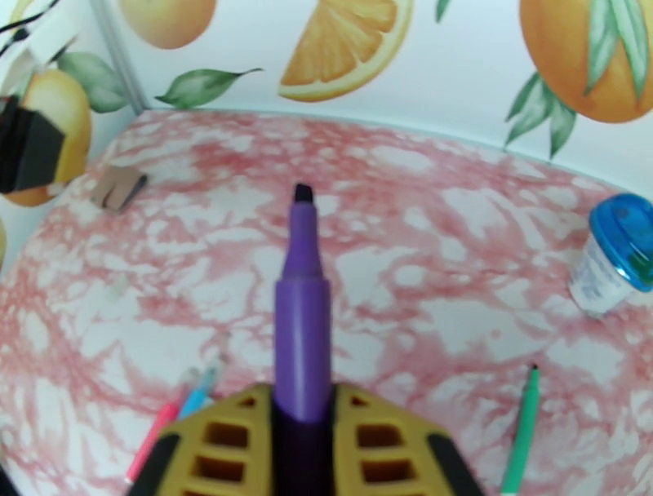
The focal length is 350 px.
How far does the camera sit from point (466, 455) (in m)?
0.201

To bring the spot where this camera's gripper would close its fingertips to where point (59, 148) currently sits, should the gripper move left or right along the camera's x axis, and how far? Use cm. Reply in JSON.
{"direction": "left", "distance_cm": 18.0}

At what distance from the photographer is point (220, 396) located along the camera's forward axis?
26.8cm

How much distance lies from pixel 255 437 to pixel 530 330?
29.4cm

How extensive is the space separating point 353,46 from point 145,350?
18.22 inches

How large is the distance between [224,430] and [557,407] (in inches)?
11.54

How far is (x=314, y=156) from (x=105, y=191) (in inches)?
12.85

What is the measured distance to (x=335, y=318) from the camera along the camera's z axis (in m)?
0.302

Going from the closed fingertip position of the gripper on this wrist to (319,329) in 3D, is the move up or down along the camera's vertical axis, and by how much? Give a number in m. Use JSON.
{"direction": "up", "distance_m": 0.027}

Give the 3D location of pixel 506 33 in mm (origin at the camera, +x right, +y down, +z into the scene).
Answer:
(248, -252, 308)

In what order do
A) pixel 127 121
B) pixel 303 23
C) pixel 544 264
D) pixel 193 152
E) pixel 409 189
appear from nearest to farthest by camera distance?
pixel 544 264
pixel 409 189
pixel 303 23
pixel 193 152
pixel 127 121

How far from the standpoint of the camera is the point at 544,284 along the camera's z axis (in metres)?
0.279

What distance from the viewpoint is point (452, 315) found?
0.283m

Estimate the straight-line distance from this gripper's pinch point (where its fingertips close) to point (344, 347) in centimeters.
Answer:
20.1

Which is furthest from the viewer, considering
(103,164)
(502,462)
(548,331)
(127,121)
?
(127,121)

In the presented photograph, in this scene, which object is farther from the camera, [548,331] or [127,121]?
[127,121]

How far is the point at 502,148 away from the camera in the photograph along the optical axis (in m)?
0.434

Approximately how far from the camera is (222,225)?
15.56 inches

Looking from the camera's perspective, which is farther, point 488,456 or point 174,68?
point 174,68

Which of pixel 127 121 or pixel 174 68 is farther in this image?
pixel 127 121

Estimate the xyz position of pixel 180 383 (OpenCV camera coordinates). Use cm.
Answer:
(-11.9, 13.8, 27.9)

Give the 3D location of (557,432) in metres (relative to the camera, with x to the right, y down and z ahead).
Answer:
(0.216, 0.171, 0.187)

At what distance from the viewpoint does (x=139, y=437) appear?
9.60 inches

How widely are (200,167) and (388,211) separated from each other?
0.277 meters

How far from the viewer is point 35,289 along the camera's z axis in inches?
14.95

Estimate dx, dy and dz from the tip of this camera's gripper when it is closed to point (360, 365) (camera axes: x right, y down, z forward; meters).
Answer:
(0.041, 0.060, 0.180)

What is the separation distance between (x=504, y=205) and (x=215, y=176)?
37.7 cm
